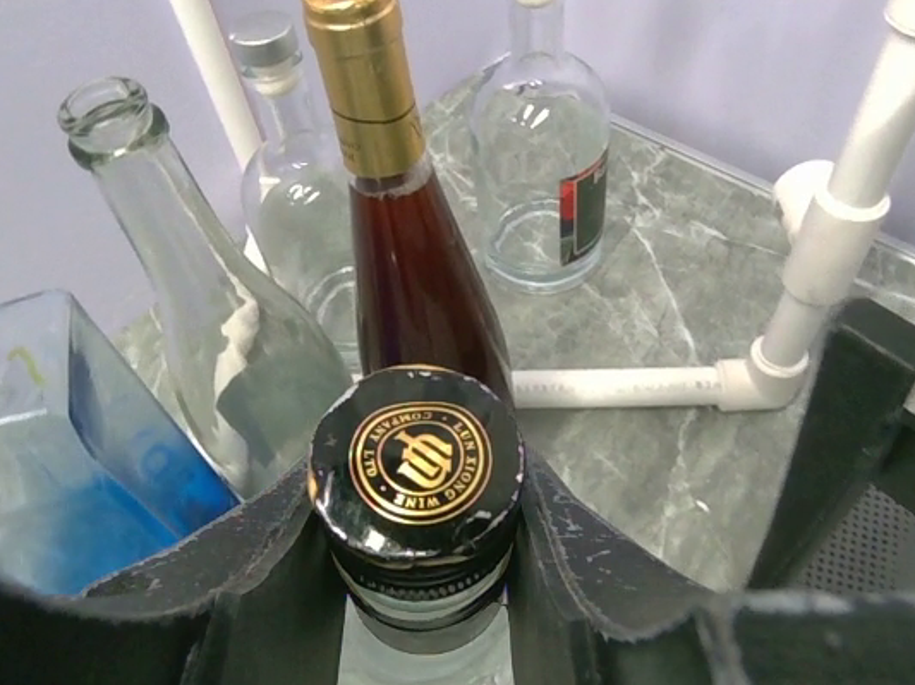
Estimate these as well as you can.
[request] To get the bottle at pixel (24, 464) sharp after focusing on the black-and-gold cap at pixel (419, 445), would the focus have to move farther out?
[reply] yes
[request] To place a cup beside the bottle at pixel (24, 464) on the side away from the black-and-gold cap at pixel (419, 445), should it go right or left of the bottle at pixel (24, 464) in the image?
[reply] left
